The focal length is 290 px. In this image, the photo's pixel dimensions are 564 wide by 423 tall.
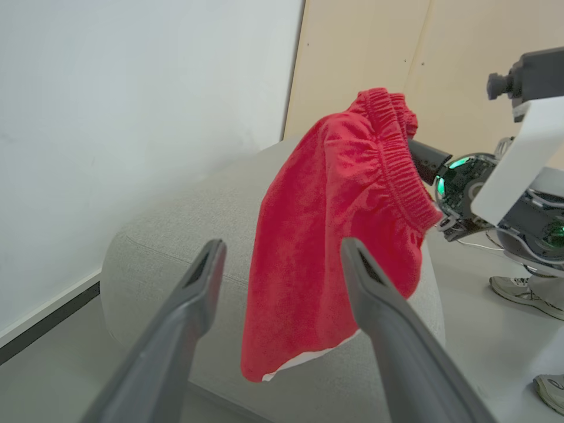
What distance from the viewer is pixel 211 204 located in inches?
21.10

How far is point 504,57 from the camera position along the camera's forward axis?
116.9cm

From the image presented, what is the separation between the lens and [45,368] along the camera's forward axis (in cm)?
54.9

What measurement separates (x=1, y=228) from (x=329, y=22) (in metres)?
1.407

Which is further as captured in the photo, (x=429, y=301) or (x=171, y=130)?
(x=171, y=130)

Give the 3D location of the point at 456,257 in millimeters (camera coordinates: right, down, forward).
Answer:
(748, 197, 1217)

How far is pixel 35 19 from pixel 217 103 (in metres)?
0.587

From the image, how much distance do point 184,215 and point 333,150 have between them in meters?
0.369

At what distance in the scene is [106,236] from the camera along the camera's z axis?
0.712 m

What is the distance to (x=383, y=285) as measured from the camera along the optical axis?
0.084 metres

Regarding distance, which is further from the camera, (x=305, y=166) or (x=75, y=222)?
(x=75, y=222)

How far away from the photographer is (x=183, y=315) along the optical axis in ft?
0.236

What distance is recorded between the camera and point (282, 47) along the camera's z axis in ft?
4.490

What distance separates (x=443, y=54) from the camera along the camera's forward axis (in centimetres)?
125.0

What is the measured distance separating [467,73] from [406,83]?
25.4 centimetres

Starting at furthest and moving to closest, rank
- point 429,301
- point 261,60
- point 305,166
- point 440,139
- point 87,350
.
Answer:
point 440,139, point 261,60, point 87,350, point 429,301, point 305,166

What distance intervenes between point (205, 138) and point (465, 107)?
1159mm

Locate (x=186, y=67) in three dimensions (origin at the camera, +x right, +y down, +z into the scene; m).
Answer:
(-0.272, -0.409, 0.816)

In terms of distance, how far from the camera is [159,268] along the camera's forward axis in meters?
0.433

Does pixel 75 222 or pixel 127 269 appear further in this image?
pixel 75 222

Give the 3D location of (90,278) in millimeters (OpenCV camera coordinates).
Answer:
(-488, 171, 697)

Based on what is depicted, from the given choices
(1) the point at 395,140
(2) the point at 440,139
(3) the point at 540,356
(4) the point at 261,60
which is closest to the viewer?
(1) the point at 395,140

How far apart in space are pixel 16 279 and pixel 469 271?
1.415m
